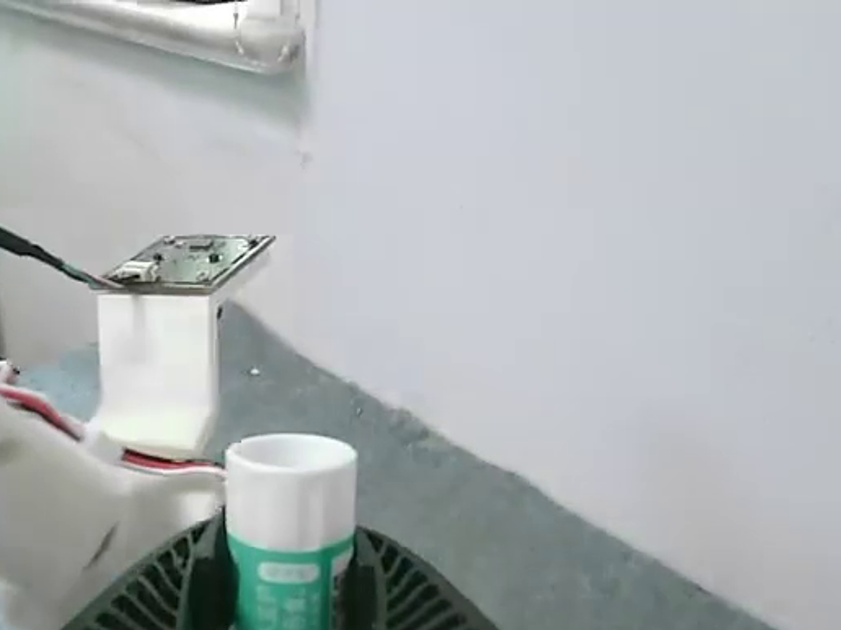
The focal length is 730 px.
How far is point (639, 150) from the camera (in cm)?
39.6
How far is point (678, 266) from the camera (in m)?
0.403
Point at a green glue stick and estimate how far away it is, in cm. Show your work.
Location: (289, 625)
Edge pixels: (235, 607), (343, 607)
Size in pixels = 343 - 235 = 108 px
Physical size ≈ 1.7 cm
Distance = focal length · physical size / size in pixels = 730 · 1.7 / 108 = 11.5 cm
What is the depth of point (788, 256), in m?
0.363
